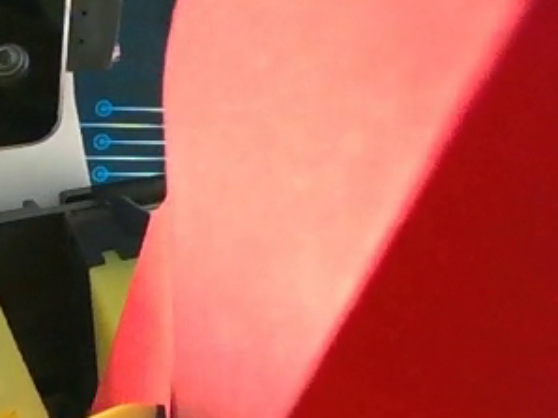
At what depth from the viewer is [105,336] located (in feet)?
0.465

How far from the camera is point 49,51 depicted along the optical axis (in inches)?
5.81

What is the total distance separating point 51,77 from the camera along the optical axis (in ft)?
0.502

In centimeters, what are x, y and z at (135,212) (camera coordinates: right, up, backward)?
(-3.3, -0.1, -16.7)

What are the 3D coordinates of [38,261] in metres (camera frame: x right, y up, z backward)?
(-0.055, -0.012, -0.162)

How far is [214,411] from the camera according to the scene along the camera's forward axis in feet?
0.247

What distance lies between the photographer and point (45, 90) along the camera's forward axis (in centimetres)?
15.4

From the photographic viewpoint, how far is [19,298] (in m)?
0.161

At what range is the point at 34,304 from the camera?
16.4cm

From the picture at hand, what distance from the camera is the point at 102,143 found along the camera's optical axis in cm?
76.4

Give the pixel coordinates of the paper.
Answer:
(439, 124)
